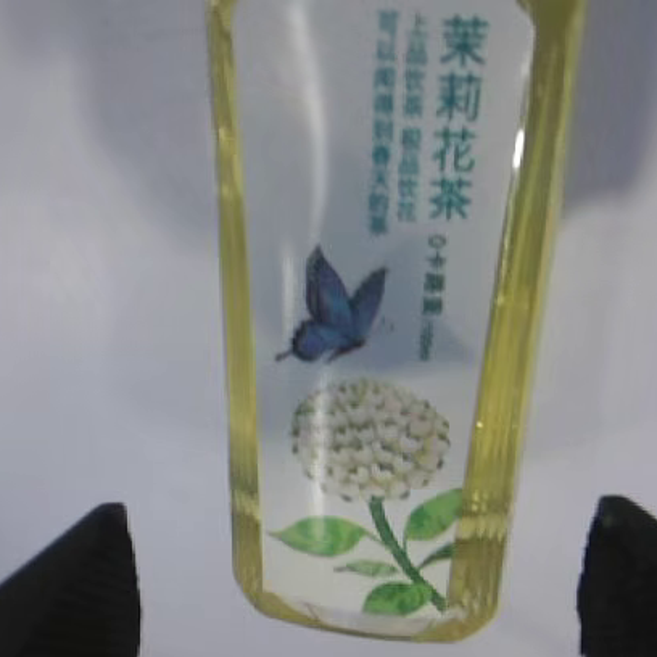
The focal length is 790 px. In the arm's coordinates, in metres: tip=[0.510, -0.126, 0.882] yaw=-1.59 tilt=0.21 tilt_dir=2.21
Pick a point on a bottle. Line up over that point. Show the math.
Bottle: pixel (374, 308)
Going straight down, the gripper lands at: (371, 437)
Error right in the picture ≈ 0.000 m
Error up in the picture ≈ 0.024 m
Picture right, in the arm's axes = (cos(yaw), sin(yaw)) = (cos(-1.59), sin(-1.59)) = (-0.019, -1.000)
Picture up, in the arm's axes = (-sin(yaw), cos(yaw)) = (1.000, -0.019)
Move = error right · picture right + error up · picture up = 0.000 · (-0.019, -1.000) + 0.024 · (1.000, -0.019) = (0.024, 0.000) m
Goal = tip + move = (0.510, -0.126) + (0.024, 0.000) = (0.534, -0.126) m
Length of the move = √(0.024² + 0.000²) = 0.024 m
Lined up before moving (within 0.02 m)? 0.024 ≥ 0.02, so no
